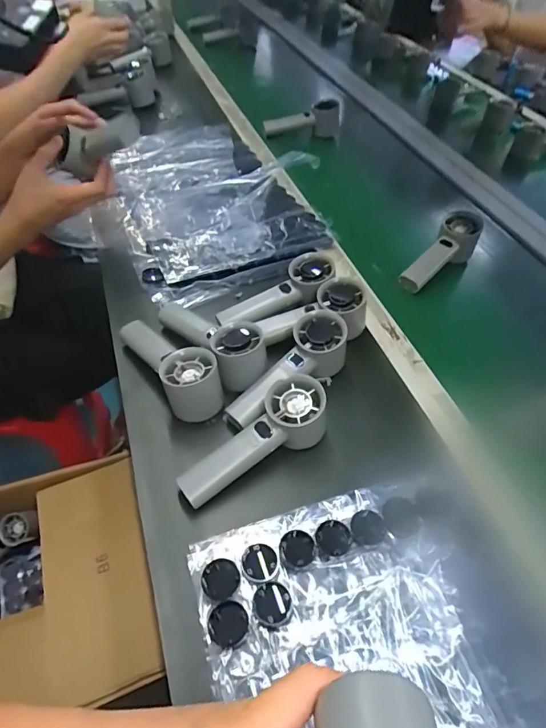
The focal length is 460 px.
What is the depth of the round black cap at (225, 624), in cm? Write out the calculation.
Endpoints: (228, 600), (228, 648)
True size ≈ 3.6 cm
Size in pixels = 648 - 600 = 48 px
Distance from the camera = focal length × true size / size in pixels = 460 × 3.6 / 48 = 34.5 cm
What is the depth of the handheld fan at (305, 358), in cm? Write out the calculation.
Endpoints: (336, 313), (239, 430)
True size ≈ 16.3 cm
Size in pixels = √((336 - 239)² + (430 - 313)²) = 152 px
Distance from the camera = focal length × true size / size in pixels = 460 × 16.3 / 152 = 49.3 cm
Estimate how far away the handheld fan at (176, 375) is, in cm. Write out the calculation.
Endpoints: (137, 320), (209, 420)
True size ≈ 13.5 cm
Size in pixels = √((209 - 137)² + (420 - 320)²) = 123 px
Distance from the camera = focal length × true size / size in pixels = 460 × 13.5 / 123 = 50.5 cm
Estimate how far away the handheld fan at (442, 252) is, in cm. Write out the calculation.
Endpoints: (476, 213), (411, 293)
True size ≈ 15.1 cm
Size in pixels = √((476 - 411)² + (293 - 213)²) = 103 px
Distance from the camera = focal length × true size / size in pixels = 460 × 15.1 / 103 = 67.4 cm
